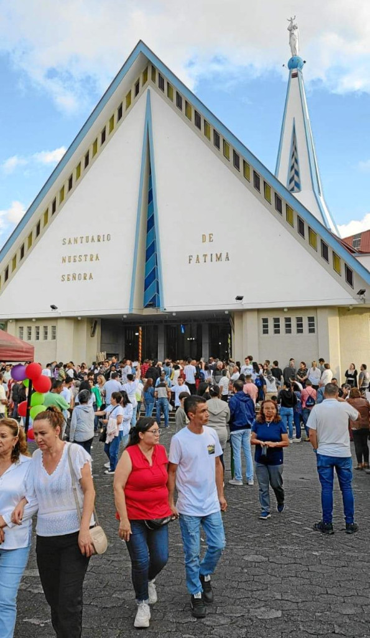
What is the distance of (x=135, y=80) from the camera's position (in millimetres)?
25766

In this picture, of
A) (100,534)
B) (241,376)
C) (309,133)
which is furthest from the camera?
(309,133)

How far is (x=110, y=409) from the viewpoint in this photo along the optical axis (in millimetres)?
9250

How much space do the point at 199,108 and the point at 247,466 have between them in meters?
19.5

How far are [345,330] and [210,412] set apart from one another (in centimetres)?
1702

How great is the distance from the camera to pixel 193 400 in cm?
446

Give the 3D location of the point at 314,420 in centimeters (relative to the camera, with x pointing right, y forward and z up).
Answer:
(170, 651, -133)

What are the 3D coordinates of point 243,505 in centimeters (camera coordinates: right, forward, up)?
(85, 726, -272)

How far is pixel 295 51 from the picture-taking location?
120 ft

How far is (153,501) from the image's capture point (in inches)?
156

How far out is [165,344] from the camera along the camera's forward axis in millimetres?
28125

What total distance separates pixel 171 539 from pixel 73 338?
21.1 meters

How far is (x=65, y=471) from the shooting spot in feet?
11.1

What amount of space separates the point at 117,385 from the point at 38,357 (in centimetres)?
1589

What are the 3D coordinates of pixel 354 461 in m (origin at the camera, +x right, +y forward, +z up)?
(3.80, 11.14, -3.18)

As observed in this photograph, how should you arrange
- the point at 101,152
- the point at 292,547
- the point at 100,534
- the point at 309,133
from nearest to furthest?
1. the point at 100,534
2. the point at 292,547
3. the point at 101,152
4. the point at 309,133

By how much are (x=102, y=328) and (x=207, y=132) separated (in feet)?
37.9

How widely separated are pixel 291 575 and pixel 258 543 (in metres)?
0.98

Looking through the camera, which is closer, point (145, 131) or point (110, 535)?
point (110, 535)

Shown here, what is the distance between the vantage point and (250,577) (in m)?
4.66

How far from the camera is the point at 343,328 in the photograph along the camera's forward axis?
23125 millimetres

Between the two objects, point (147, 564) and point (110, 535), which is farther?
point (110, 535)

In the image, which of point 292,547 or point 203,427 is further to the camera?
point 292,547
